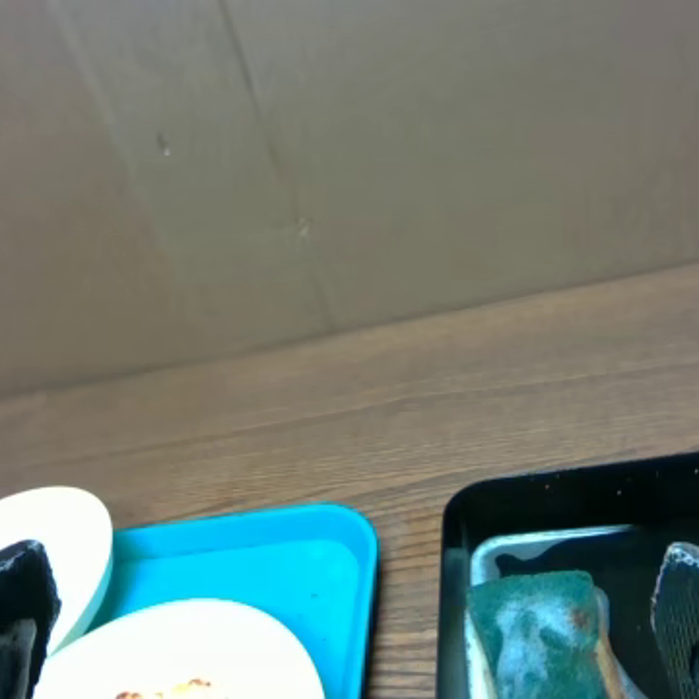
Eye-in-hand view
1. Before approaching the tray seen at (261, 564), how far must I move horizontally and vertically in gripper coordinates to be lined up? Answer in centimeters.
Go 5.6 cm to the left and 20.6 cm down.
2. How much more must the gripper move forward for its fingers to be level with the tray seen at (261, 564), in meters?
The tray seen at (261, 564) is 0.220 m ahead.
